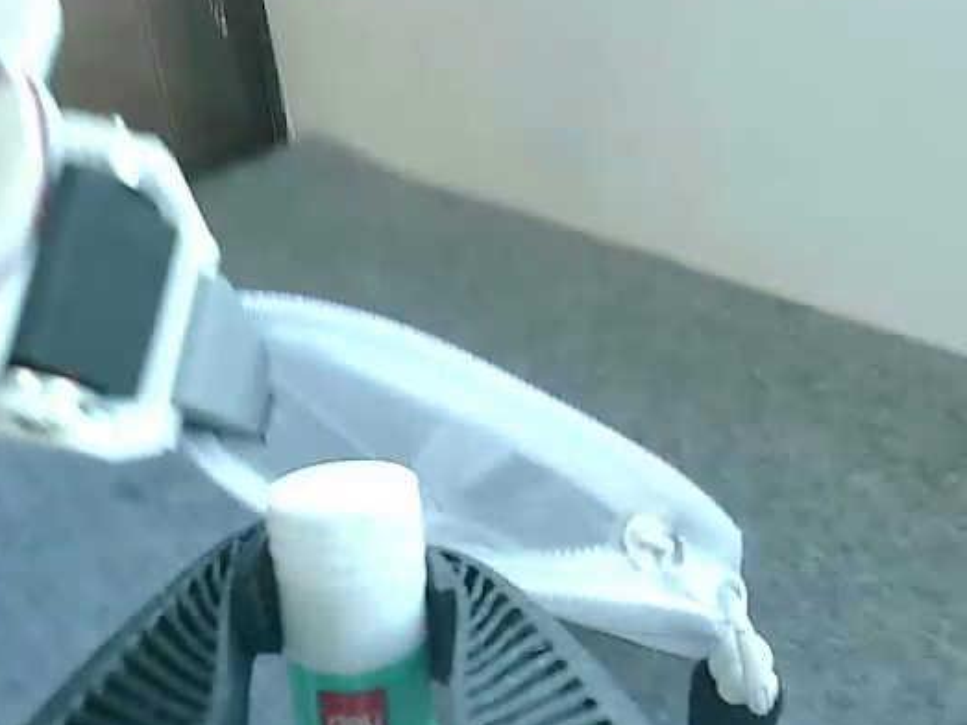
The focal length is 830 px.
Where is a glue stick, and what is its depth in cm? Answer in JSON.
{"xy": [344, 518], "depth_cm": 11.1}
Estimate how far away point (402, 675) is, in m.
0.12
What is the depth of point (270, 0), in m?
0.69
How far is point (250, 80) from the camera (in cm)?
71.2
